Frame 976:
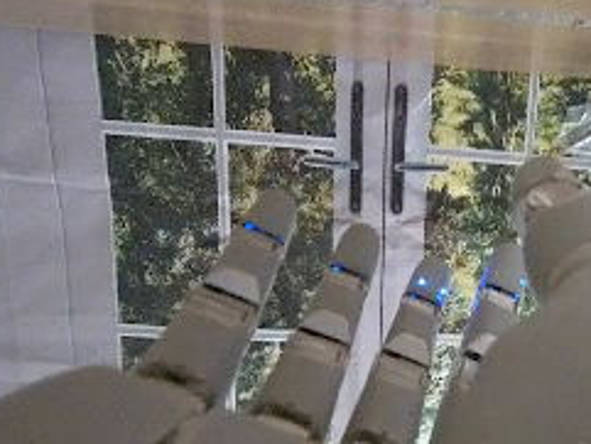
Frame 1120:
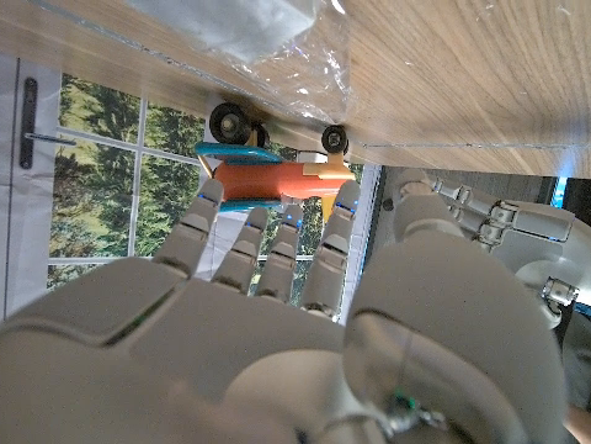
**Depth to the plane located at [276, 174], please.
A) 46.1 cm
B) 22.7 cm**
A

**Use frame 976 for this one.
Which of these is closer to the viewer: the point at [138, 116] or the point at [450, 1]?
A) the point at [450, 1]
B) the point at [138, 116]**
A

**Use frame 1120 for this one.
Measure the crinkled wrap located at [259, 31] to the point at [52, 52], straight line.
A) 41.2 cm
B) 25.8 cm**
A

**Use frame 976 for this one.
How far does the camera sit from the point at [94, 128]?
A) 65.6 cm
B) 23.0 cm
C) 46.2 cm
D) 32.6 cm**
A

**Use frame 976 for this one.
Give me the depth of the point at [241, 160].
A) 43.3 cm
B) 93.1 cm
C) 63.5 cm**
C

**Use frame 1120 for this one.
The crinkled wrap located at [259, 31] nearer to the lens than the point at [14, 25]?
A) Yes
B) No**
A

